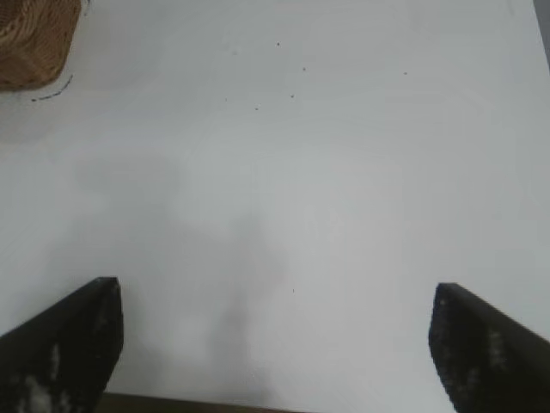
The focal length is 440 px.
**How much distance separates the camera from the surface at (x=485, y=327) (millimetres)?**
Looks like 96 mm.

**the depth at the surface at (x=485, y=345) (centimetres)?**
It's roughly 9.5 cm from the lens.

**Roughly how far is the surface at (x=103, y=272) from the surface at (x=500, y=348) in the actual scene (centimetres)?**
26.0 cm or so.

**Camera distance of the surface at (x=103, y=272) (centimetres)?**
Approximately 29.4 cm.

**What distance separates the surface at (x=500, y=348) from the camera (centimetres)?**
I'd say 9.0 cm.

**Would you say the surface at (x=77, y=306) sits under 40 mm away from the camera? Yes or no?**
No.

